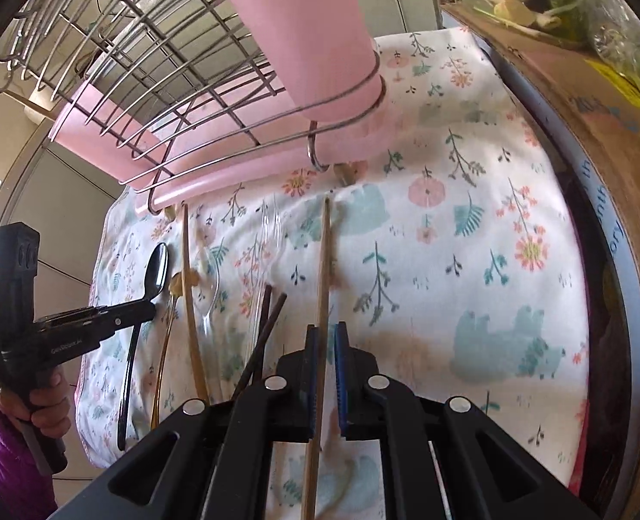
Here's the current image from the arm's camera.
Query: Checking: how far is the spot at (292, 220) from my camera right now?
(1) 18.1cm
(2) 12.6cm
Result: (1) 18.1cm
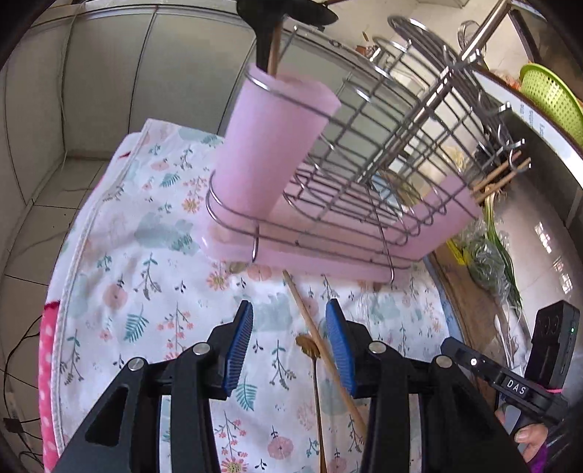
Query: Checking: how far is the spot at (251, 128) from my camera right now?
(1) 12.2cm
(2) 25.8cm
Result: (1) 12.2cm
